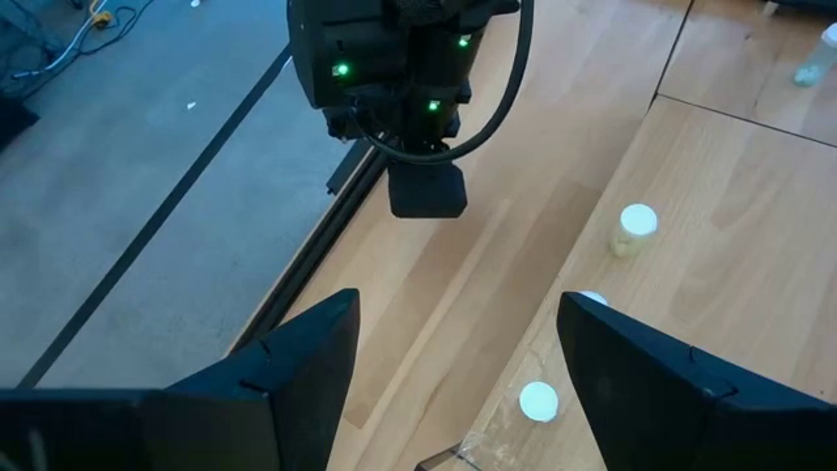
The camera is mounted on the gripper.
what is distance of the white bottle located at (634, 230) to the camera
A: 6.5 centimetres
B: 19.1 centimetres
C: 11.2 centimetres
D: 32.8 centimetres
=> D
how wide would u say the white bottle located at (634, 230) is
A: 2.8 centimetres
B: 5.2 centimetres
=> A
